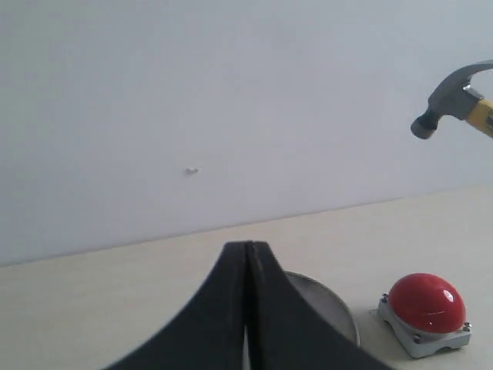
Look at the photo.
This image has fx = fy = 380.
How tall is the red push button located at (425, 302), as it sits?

I'd say 7.6 cm.

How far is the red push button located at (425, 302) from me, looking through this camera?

The camera is 46.8 cm from the red push button located at (425, 302).

